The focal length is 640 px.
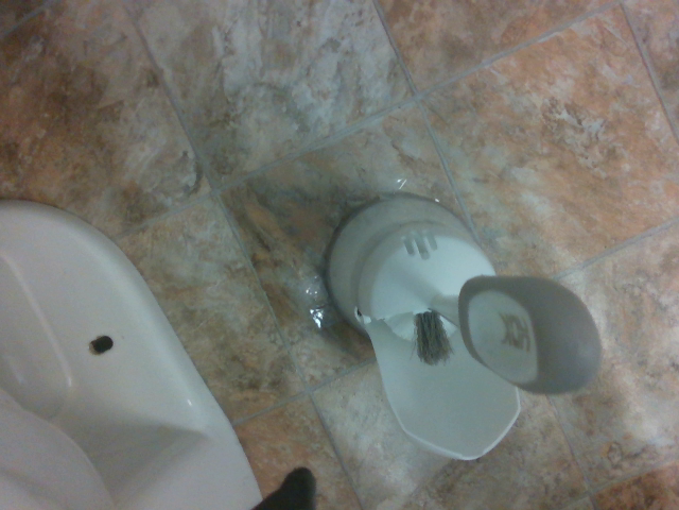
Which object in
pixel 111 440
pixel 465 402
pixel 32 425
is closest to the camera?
pixel 32 425

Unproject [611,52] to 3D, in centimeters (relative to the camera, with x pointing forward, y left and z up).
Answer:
(58.0, -24.2, 17.4)

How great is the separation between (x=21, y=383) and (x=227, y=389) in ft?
0.574

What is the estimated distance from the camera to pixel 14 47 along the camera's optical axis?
0.568m

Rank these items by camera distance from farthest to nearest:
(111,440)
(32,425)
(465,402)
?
1. (111,440)
2. (465,402)
3. (32,425)

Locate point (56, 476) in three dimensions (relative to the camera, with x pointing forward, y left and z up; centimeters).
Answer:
(36.7, 16.1, -13.0)

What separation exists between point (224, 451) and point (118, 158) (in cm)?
27.7

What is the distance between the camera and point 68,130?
0.575 meters

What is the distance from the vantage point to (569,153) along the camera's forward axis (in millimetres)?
584

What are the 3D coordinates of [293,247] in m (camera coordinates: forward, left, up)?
(0.587, 0.043, 0.000)

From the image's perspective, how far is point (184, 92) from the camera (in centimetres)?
57.5

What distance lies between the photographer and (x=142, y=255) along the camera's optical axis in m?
0.585

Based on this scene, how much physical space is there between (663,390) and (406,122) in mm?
343

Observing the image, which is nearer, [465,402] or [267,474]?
[465,402]

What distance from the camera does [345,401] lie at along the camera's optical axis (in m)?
0.598

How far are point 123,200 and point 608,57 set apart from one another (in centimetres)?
45.2

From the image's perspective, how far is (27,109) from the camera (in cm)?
57.3

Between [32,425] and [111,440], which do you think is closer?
[32,425]

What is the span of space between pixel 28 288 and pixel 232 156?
212 mm

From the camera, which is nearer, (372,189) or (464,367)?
(464,367)

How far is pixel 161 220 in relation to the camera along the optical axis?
1.910 ft

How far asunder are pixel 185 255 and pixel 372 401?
21.9cm

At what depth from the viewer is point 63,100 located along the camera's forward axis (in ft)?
1.880
